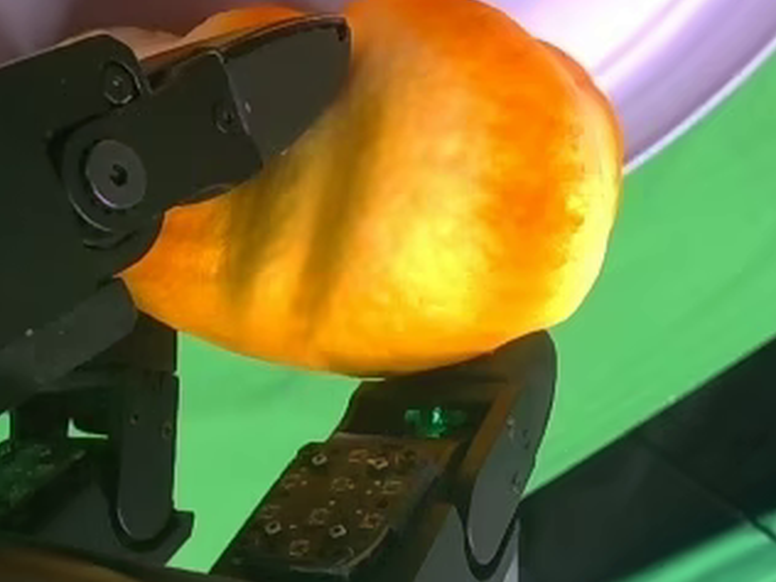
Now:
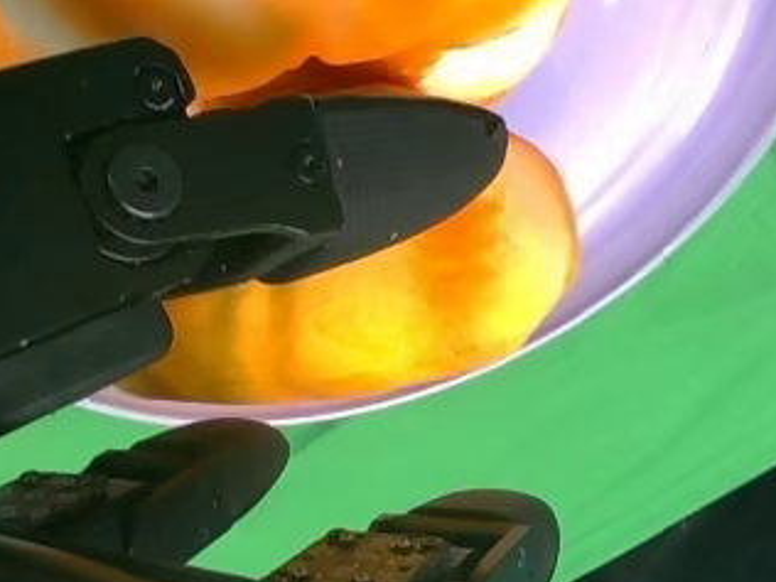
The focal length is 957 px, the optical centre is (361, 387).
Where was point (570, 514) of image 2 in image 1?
[630, 362]
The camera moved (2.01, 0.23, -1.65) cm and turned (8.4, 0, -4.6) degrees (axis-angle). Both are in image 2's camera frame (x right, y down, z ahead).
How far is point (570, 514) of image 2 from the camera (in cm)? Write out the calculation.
Match in image 1: (630, 362)
Lens distortion: small
Corrected for the turn = (630, 362) rotated by (-8.4, 0, 4.6) degrees = (628, 525)
Parallax in x = 628 - 570 = 58 px
Pixels from centre = 628 - 361 = 267 px
Depth = (focal length × move right - pixels from centre × move ahead) / parallax = (957 × 2.01 - 267 × (-1.65)) / 58 = (1923.57 - (-440.55)) / 58 = 2364.12 / 58 = 40.8 cm
